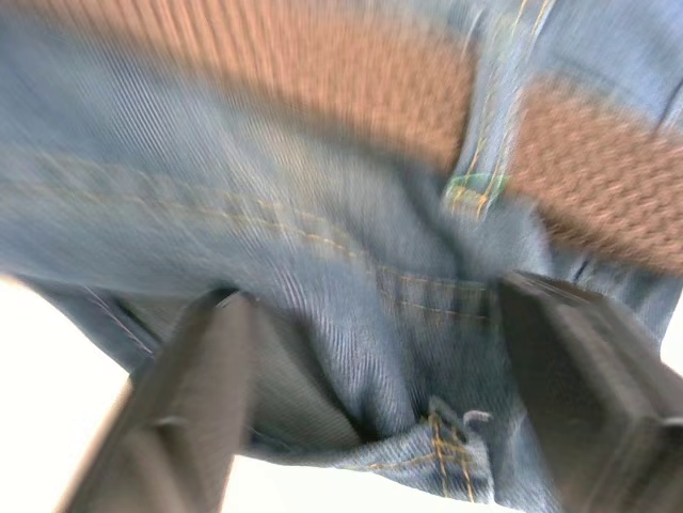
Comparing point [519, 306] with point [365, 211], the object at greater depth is point [365, 211].
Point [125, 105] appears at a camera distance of 101 millimeters.
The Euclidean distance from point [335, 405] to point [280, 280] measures 36 millimeters.
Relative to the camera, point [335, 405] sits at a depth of 106 millimeters.
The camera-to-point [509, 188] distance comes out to 103 millimeters.
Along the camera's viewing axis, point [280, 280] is 99 millimeters out.
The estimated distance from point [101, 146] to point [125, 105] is 12 millimeters.
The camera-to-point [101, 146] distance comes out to 103 millimeters.
